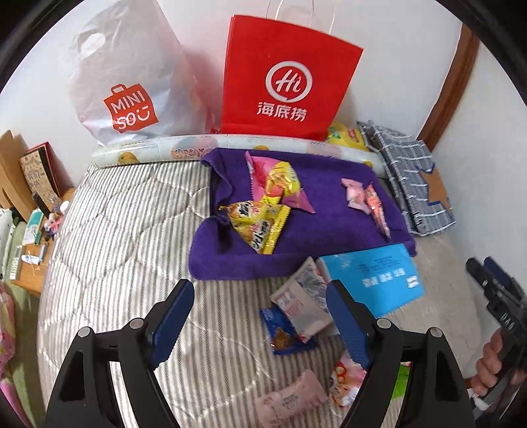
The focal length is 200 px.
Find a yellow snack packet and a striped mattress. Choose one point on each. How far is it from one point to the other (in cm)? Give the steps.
Yellow snack packet: at (259, 222), depth ≈ 23.1 cm
Striped mattress: at (123, 241), depth ≈ 23.7 cm
Difference in the image plane ≈ 19.1 cm
Depth difference = 23.7 - 23.1 = 0.6 cm
Distance = √(difference in the image plane² + depth difference²) = √(19.1² + 0.6²) = 19.1 cm
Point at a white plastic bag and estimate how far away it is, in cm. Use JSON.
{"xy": [132, 82], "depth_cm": 20.4}
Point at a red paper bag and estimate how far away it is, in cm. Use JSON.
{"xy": [288, 76], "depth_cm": 27.9}
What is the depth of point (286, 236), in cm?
28.1
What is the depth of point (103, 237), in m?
0.23
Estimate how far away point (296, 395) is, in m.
0.15
